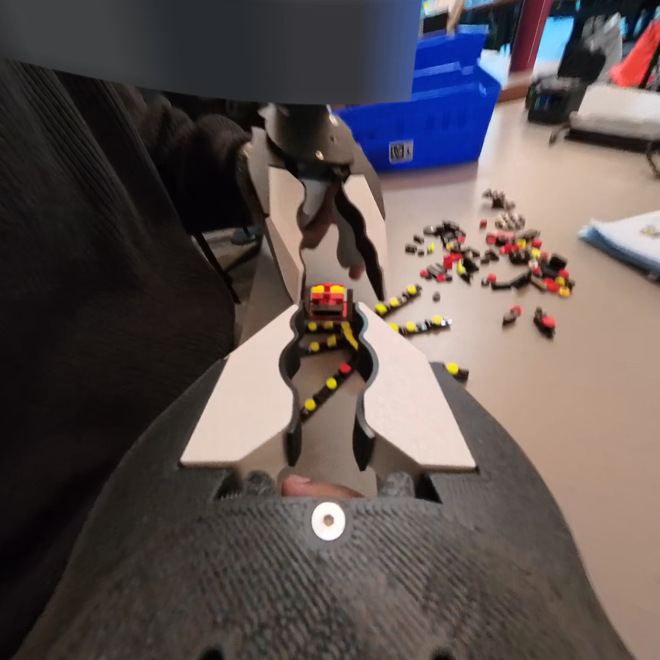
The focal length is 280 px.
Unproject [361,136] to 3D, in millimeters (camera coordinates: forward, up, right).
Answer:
(471, 329, 54)

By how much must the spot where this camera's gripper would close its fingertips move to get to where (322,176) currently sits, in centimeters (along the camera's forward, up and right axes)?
(6.9, 10.9, -0.6)

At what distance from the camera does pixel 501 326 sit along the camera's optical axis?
241 mm

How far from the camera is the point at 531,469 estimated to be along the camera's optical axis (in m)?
0.062

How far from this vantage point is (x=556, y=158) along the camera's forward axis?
43.4 cm

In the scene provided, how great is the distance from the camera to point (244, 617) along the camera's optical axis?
4.0 cm

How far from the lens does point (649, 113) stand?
48.4 cm

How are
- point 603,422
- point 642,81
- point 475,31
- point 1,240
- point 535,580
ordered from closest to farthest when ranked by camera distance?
point 535,580 → point 1,240 → point 603,422 → point 475,31 → point 642,81

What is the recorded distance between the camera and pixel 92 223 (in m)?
0.213

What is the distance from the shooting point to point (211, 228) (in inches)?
16.16

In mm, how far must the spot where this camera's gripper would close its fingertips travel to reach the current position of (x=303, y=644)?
128

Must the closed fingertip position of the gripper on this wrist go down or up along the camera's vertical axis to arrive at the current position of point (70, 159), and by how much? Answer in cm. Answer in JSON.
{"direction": "up", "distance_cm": 11.3}

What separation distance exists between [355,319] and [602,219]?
375 mm

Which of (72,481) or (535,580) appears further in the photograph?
(72,481)

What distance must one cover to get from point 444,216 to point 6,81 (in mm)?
412

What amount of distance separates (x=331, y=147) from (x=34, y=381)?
250mm

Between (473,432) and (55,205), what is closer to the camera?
(473,432)

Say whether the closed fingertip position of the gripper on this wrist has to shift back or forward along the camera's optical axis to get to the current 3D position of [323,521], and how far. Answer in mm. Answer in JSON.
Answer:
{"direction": "back", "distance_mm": 101}

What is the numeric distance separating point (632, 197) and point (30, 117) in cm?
58.3

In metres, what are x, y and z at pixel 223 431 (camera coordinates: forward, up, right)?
(0.070, -0.026, -0.027)

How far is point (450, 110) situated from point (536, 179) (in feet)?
0.552

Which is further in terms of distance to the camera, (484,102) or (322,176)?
(484,102)

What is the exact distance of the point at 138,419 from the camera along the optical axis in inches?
8.02

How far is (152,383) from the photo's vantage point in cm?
21.6

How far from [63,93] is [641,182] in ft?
2.008

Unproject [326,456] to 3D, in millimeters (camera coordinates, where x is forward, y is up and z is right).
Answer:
(193, -88, -3)

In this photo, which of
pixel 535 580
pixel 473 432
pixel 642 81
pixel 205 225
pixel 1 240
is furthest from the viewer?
pixel 642 81
